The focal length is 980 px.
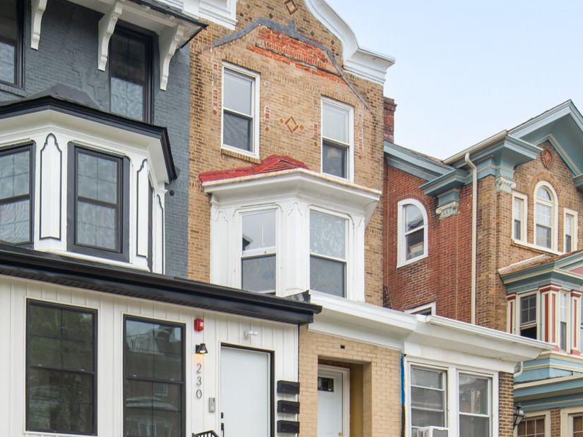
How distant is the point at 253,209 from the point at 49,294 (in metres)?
6.29

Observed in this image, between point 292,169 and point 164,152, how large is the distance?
96.8 inches

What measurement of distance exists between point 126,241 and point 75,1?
4.40 metres

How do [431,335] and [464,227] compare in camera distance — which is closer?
[431,335]

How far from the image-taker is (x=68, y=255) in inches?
512

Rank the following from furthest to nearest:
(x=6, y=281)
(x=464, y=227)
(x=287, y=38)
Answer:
(x=464, y=227)
(x=287, y=38)
(x=6, y=281)

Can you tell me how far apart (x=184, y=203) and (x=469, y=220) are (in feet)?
34.2

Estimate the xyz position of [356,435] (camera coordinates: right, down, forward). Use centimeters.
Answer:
(107, 368, 1668)

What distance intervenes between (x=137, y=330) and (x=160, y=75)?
20.8 feet

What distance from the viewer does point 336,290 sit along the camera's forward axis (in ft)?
57.9

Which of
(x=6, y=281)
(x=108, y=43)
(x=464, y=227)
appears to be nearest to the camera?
(x=6, y=281)

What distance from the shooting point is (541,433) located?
2418cm

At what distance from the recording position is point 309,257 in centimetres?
1727

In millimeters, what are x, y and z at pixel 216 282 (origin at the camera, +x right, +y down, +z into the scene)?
(-1373, 1170, 17747)

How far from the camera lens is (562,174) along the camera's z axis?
27386mm

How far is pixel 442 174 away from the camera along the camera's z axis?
26118 millimetres

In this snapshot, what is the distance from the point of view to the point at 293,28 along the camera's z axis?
20279 millimetres

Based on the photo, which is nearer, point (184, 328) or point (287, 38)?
point (184, 328)

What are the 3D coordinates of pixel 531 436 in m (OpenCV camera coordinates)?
(5.73, 5.30, 24.47)

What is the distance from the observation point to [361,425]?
16.6m

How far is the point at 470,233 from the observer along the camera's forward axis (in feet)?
84.4

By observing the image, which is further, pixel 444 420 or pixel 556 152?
pixel 556 152

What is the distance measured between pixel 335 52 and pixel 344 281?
5608mm
